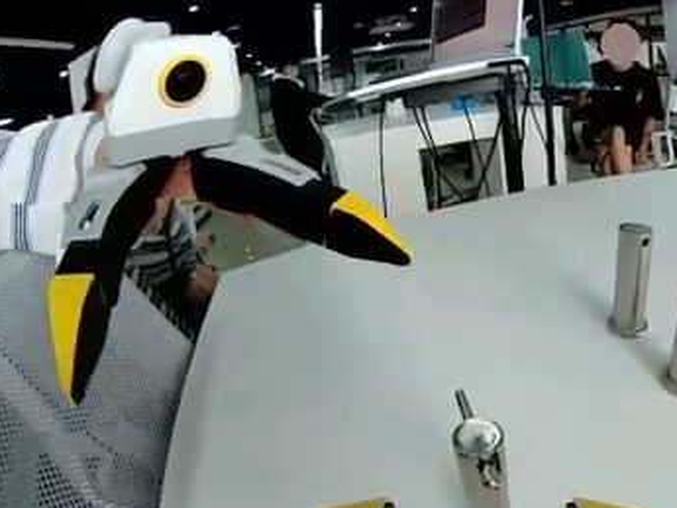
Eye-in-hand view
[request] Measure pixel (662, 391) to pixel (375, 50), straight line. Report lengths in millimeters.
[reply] roughly 5426 mm
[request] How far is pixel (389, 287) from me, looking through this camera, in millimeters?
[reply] roughly 327 mm
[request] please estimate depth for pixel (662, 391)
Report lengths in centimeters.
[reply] roughly 14.6 cm
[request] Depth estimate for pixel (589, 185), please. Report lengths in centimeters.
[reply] roughly 46.9 cm
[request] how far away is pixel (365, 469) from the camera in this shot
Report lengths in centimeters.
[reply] roughly 16.6 cm
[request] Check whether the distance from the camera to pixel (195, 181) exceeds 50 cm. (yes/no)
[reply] no
